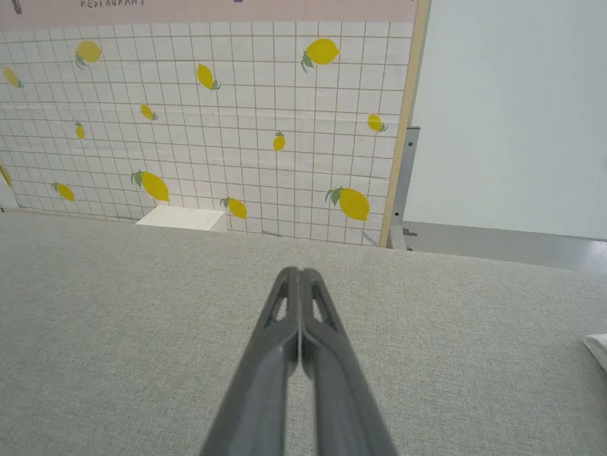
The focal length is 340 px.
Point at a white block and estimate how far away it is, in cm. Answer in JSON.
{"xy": [175, 217], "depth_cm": 99.3}
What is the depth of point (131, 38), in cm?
81.6
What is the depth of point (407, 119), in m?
0.781
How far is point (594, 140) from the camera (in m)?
0.866
